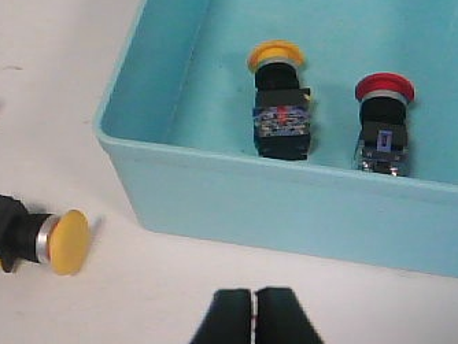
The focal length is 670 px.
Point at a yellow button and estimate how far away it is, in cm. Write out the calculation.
Pixel: (70, 235)
Opposite edges: (69, 211), (69, 274)
Apparent size = 274 - 211 = 63 px
Physical size ~ 3.8 cm
Depth = focal length * physical size / apparent size = 670 * 3.8 / 63 = 40.4 cm
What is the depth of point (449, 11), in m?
0.526
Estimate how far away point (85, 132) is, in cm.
46.5
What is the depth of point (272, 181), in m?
0.341
